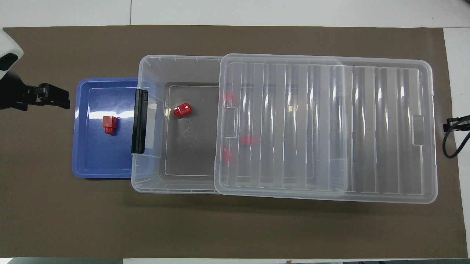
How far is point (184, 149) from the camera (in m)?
0.849
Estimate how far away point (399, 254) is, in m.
0.813
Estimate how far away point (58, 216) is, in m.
0.819
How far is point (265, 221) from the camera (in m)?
0.822
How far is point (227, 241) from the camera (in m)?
0.816
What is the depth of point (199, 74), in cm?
88.1
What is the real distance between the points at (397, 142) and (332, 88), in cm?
22.4
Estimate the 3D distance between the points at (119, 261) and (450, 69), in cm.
129.4
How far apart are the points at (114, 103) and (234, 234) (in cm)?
60.1
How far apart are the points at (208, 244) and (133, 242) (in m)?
0.242
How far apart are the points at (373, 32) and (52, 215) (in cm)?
125.8
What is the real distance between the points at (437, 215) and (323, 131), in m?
0.523
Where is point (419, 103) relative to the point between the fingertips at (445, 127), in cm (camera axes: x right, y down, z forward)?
-6.2, -6.5, 1.0
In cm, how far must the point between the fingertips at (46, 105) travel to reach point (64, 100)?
9.3
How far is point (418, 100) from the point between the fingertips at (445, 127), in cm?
9.7
